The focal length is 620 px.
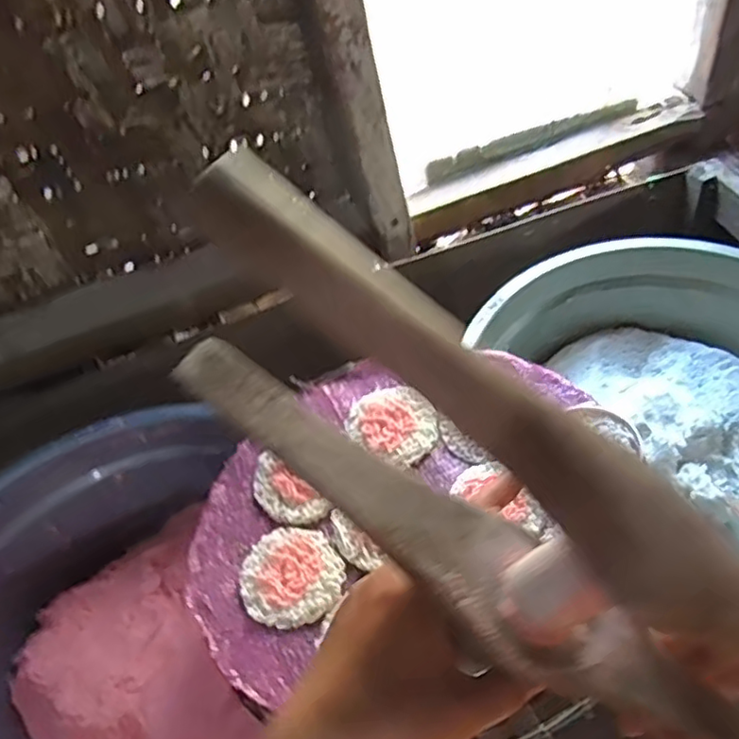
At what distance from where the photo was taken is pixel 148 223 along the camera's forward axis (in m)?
0.80

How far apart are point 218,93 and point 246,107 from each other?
0.03 meters

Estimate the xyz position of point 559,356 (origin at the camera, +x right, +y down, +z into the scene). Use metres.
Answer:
(0.228, -0.012, 0.713)

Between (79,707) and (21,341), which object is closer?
(79,707)

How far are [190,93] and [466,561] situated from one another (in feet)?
2.09

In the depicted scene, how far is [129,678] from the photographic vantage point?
1.868 ft

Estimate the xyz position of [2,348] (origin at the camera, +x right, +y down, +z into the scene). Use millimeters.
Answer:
(-377, -9, 760)

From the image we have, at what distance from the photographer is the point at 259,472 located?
1.760ft

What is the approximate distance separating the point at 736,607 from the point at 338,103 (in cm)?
59.9

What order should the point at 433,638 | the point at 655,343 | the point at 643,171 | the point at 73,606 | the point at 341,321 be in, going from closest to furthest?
the point at 341,321, the point at 433,638, the point at 73,606, the point at 655,343, the point at 643,171

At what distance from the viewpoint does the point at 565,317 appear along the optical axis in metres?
0.69

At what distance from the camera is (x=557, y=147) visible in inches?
31.96

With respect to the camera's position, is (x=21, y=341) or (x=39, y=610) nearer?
(x=39, y=610)

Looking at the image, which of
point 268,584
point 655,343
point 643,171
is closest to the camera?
point 268,584

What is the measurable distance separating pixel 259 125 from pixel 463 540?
2.080 feet

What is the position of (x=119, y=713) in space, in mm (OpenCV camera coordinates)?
(-219, 311, 555)

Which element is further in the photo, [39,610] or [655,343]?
[655,343]

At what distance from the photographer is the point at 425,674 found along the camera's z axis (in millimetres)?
219

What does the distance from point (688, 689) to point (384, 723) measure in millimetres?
137

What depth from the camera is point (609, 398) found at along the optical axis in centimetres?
65.2

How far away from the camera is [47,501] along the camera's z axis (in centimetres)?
62.4

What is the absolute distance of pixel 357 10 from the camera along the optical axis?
60.7 centimetres

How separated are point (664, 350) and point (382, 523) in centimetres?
59.2
